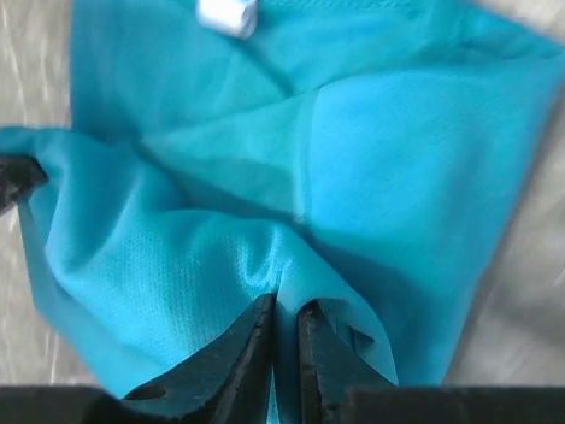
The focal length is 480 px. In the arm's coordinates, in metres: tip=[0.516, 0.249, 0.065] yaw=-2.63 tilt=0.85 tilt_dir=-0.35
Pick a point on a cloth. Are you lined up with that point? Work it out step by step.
Cloth: at (334, 158)
Spot straight below the gripper: (285, 304)
Error right in the picture ≈ 0.005 m
Error up in the picture ≈ 0.044 m
Picture right, in the arm's axes = (cos(yaw), sin(yaw)) = (cos(-2.63), sin(-2.63)) = (-0.872, -0.490)
Picture up, in the arm's axes = (-sin(yaw), cos(yaw)) = (0.490, -0.872)
Move = error right × picture right + error up × picture up = 0.005 × (-0.872, -0.490) + 0.044 × (0.490, -0.872) = (0.017, -0.041) m
Goal = tip + move = (0.516, 0.249) + (0.017, -0.041) = (0.533, 0.208) m
Length of the move = √(0.017² + (-0.041)²) = 0.044 m
Lined up (within 0.02 m)? 0.044 ≥ 0.02, so no
